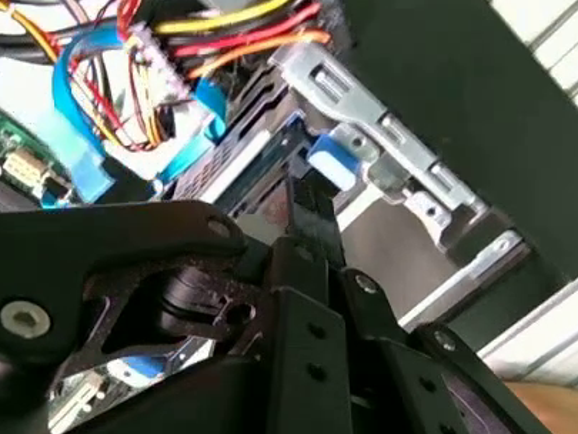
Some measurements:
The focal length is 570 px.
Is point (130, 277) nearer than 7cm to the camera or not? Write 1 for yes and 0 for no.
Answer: 0
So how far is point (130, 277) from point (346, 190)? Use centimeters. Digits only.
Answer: 10
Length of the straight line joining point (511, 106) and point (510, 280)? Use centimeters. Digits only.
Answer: 6
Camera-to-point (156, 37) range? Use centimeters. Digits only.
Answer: 15
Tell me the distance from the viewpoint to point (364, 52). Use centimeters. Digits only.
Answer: 15
